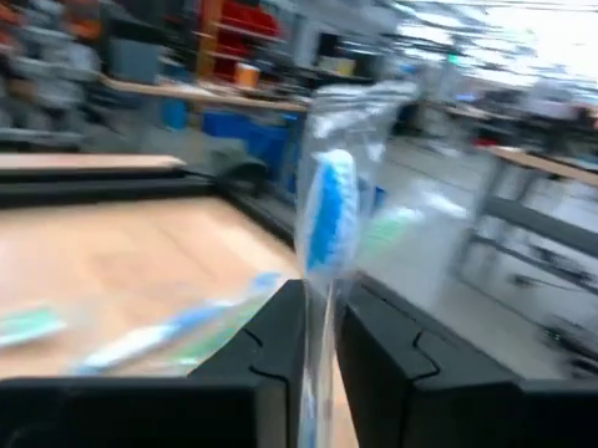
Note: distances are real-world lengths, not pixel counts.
Between the spot at (404,21) and the spot at (584,345), what's the distance?
4.55 m.
Between the spot at (117,47) and the spot at (194,354), what's the distance?
1.87 m.
Between the spot at (180,324) and the spot at (18,149), what's the distance?
1.81 m.
Determine whether the spot at (180,324) is positioned farther from the camera than the spot at (584,345). Yes or no?
No.
Please tell me whether the spot at (404,21) or the spot at (194,354) is farther from the camera.
The spot at (404,21).
Does the spot at (117,47) lie beyond 1 m of the camera? Yes or no?
Yes.
Camera-to-spot at (520,342) range?
2.06 m.
